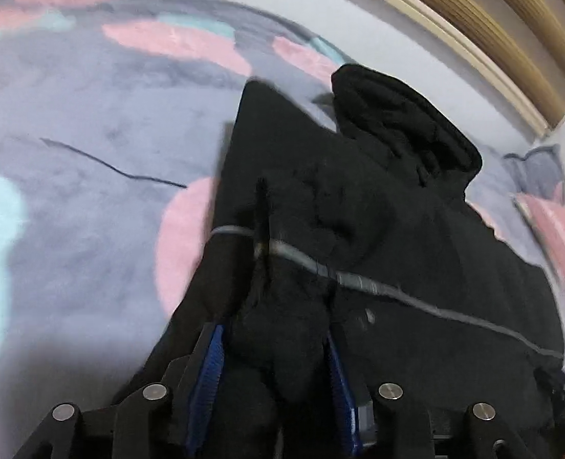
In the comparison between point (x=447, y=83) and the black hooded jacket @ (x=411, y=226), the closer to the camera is the black hooded jacket @ (x=411, y=226).
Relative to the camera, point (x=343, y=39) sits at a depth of 69.9 centimeters.
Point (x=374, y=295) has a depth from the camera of 17.2 centimeters.
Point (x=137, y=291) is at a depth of 13.5 centimeters.
